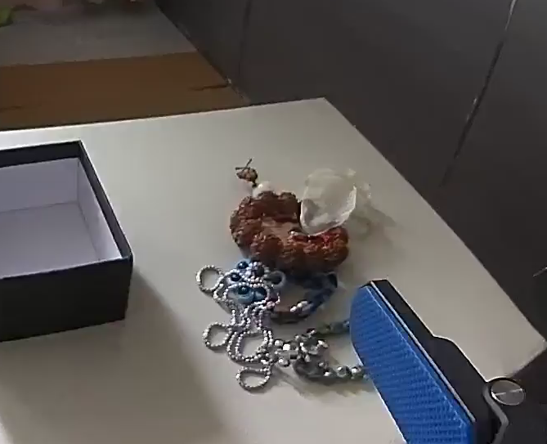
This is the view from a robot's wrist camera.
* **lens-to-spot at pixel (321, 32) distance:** 102 centimetres
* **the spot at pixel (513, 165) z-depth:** 71 centimetres
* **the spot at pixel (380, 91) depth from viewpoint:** 92 centimetres
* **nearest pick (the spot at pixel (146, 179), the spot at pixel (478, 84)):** the spot at pixel (146, 179)
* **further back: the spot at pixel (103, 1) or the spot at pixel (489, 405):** the spot at pixel (103, 1)
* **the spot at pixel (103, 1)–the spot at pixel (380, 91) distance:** 114 centimetres
